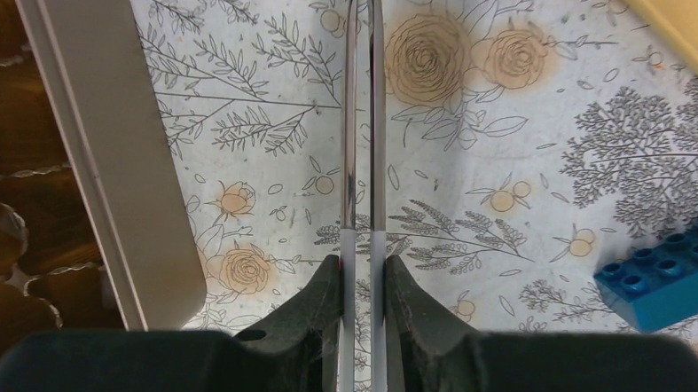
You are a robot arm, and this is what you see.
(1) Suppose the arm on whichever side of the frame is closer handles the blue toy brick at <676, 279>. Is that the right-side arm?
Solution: yes
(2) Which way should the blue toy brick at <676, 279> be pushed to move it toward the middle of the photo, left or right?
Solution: left
